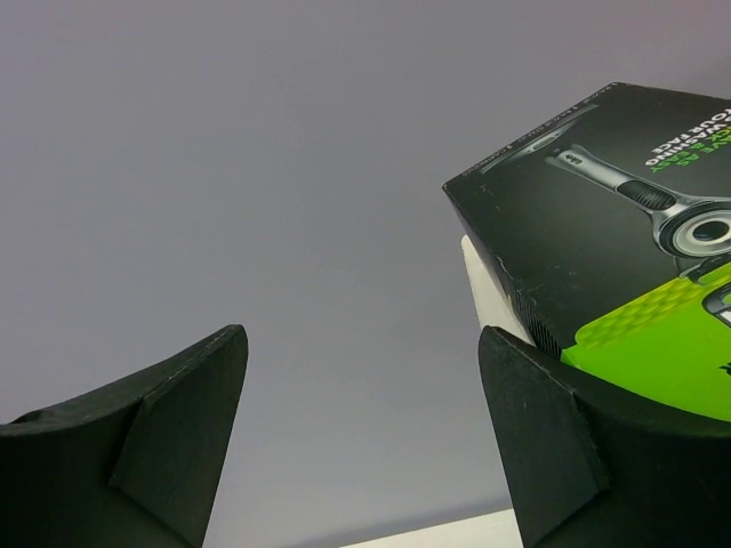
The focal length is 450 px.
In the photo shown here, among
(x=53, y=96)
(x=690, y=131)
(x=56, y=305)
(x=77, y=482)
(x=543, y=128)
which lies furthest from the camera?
(x=56, y=305)

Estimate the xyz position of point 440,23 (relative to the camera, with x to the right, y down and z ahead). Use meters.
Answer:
(0.045, -0.145, 0.260)

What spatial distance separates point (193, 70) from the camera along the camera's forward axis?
28.3 centimetres

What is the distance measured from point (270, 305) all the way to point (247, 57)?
0.190 metres

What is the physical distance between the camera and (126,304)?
39.0cm

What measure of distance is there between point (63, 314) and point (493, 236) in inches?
15.57

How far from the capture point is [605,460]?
6.9 cm

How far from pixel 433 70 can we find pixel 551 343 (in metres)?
0.201

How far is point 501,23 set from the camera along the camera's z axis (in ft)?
0.842

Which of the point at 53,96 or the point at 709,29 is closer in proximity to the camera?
the point at 709,29

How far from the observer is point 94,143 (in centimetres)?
31.2

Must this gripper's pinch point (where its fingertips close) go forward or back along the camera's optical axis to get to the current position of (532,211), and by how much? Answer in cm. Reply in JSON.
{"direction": "forward", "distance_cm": 2.8}

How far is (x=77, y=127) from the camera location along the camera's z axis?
0.307 meters

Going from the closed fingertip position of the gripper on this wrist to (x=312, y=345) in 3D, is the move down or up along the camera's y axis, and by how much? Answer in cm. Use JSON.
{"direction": "down", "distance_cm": 4.6}

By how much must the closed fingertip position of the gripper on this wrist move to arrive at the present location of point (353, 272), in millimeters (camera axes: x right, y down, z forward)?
(-5, -19, 205)

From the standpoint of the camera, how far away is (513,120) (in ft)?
0.935

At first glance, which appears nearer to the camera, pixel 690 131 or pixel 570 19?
pixel 690 131

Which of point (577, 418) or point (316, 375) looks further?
point (316, 375)

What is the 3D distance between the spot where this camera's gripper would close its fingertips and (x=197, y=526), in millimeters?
70

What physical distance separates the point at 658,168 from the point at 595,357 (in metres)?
0.082

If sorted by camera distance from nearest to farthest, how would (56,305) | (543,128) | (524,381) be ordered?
(524,381) → (543,128) → (56,305)

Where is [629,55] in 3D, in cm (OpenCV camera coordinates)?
(15.6, -12.7, 26.0)

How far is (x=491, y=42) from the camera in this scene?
0.861ft

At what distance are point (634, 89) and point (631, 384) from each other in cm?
15.6

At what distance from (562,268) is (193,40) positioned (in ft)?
0.832

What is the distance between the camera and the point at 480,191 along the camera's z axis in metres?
0.211

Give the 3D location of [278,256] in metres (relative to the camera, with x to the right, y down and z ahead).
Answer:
(-0.066, -0.013, 0.352)
